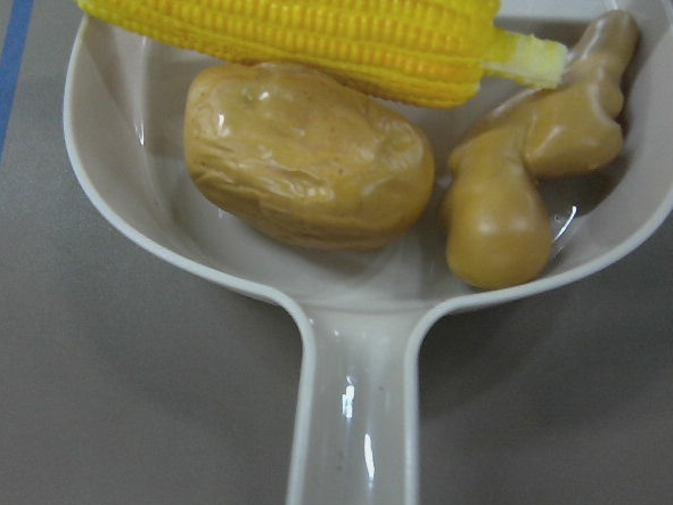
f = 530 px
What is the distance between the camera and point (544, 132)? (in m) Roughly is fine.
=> Its depth is about 0.20 metres.
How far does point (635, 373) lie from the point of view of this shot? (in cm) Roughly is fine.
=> Depth: 20 centimetres.
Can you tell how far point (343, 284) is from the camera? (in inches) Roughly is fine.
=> That's 8 inches.
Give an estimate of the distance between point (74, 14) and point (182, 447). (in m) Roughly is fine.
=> About 0.21 metres apart.
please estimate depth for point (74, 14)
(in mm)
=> About 256 millimetres.
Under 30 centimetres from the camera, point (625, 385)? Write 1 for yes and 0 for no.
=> 1
